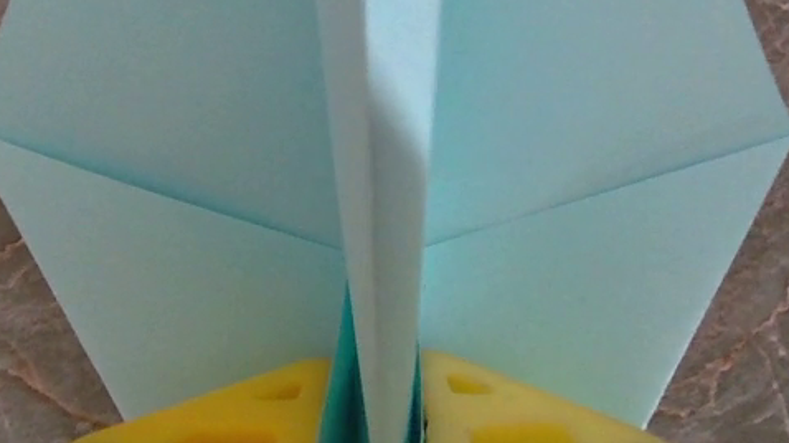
Which horizontal and vertical shift centers the end effector on the paper plane at (x=172, y=80)?
(a) 1.1 inches to the right, 1.6 inches up (b) 1.1 inches to the left, 1.6 inches up (c) 1.1 inches to the left, 1.6 inches down (d) 1.1 inches to the right, 1.6 inches down
(b) 1.1 inches to the left, 1.6 inches up
Along the line the hand is pointing, how far ahead of the fingertips does the paper plane at (x=172, y=80) lie? I need it in inches.
0.7 inches
